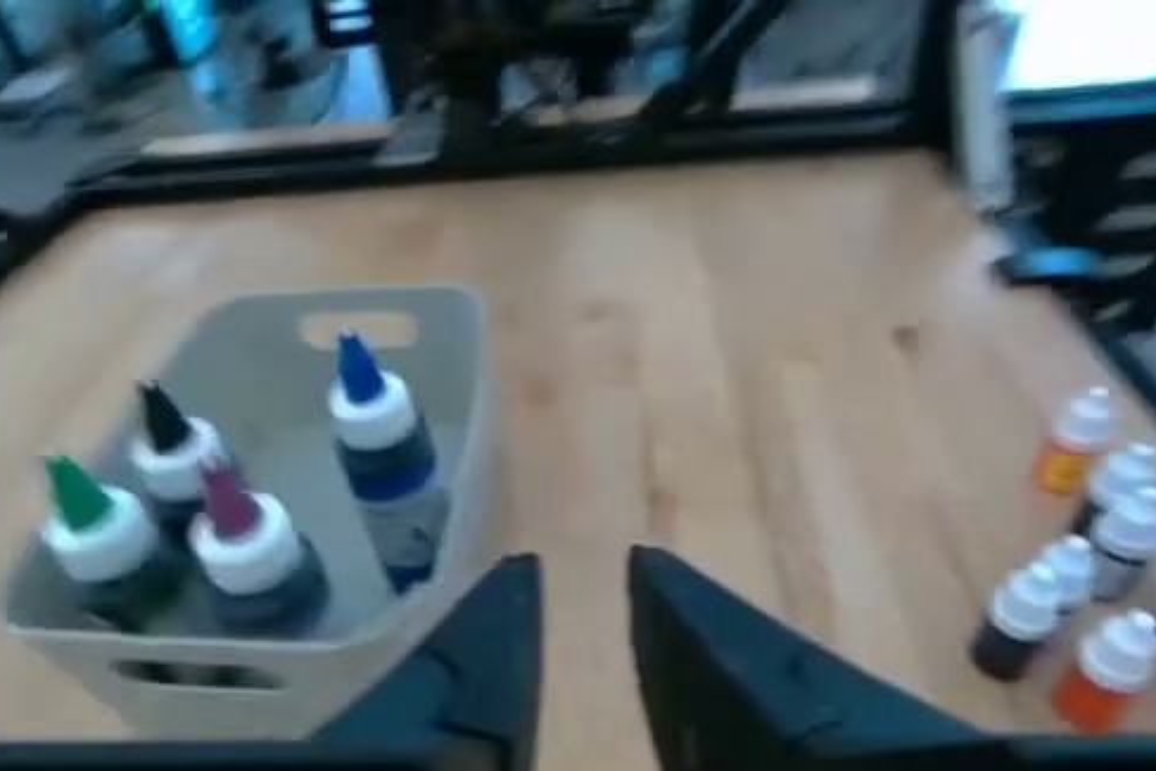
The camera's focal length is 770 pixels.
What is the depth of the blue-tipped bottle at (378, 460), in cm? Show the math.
Real size ≈ 3.2 cm
Edges: (347, 473), (431, 439)
Size in the image = √((431 − 347)² + (473 − 439)²) = 91 px
Depth = focal length × real size ÷ size in the image = 770 × 3.2 ÷ 91 = 27.1 cm
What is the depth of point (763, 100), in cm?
68.4
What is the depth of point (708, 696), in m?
0.075
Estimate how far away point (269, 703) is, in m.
0.243
